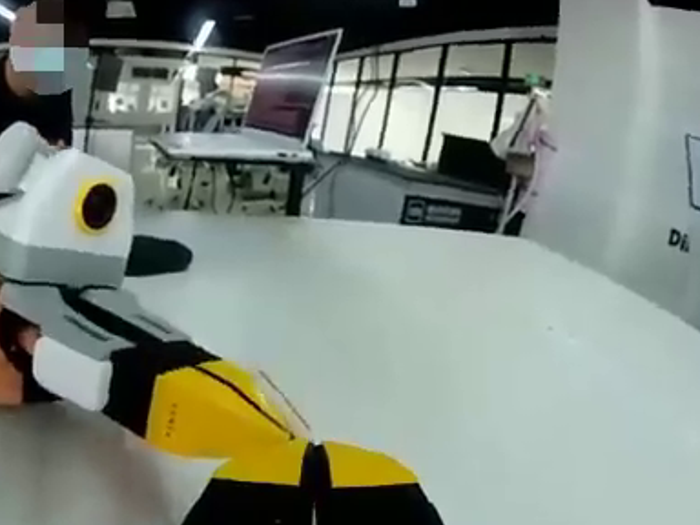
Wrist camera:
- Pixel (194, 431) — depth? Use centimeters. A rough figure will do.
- approximately 11 cm
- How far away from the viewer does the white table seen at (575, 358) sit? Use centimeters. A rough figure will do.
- approximately 42 cm
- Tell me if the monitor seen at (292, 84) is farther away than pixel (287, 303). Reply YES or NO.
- YES
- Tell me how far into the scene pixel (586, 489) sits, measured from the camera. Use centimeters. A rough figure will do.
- approximately 21 cm
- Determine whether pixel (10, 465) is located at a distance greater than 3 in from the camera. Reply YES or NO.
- YES
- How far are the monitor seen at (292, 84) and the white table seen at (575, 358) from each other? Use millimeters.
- approximately 690 mm
